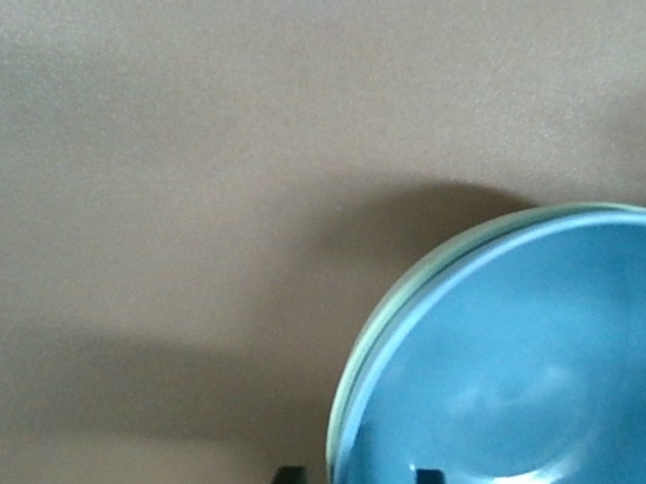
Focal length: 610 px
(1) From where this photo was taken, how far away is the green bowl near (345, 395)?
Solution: 0.146 metres
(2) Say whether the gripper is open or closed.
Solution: The gripper is open, with a gap between its two dark tips.
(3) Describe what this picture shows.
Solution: A shiny blue bowl sits nested inside a pale green one on a plain brownish surface, with shadows around them and two dark tips at the bottom edge.
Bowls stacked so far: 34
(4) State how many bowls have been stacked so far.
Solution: 34 bowls have been stacked so far.
